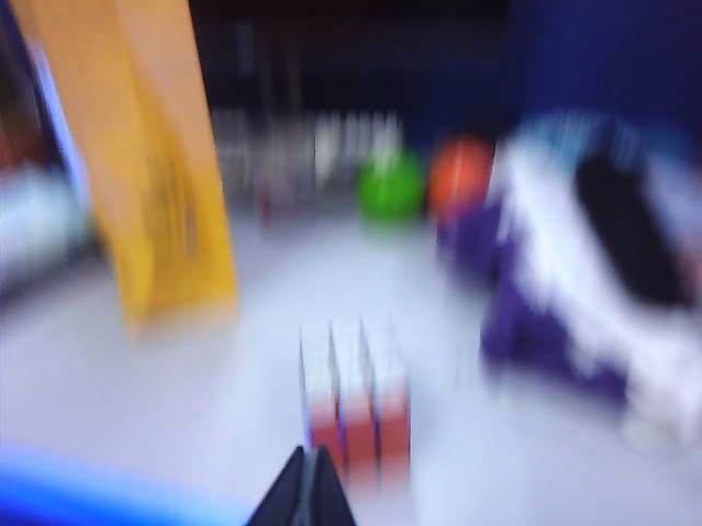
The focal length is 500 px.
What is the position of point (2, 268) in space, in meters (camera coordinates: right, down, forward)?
(-0.314, 0.005, 0.456)

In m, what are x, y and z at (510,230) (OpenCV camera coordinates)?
(0.131, -0.027, 0.409)

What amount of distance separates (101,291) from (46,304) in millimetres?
46

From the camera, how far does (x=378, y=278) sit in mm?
477

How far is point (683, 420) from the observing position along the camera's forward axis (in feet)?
0.951

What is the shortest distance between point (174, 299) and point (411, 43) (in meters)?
0.389

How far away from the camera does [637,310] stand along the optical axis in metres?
0.356

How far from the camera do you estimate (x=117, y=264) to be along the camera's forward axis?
1.318 ft

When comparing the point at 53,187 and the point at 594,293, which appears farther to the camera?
the point at 53,187

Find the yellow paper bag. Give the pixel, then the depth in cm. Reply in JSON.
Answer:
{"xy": [153, 165], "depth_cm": 36.9}

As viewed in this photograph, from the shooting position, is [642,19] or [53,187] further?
[642,19]

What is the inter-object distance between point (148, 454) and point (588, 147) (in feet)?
1.672

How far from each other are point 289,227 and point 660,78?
0.513 m

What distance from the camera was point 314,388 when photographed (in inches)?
10.61

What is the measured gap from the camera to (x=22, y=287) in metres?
0.470

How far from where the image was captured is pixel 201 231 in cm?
40.7

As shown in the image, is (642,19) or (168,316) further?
(642,19)

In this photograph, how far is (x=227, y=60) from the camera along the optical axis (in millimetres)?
765
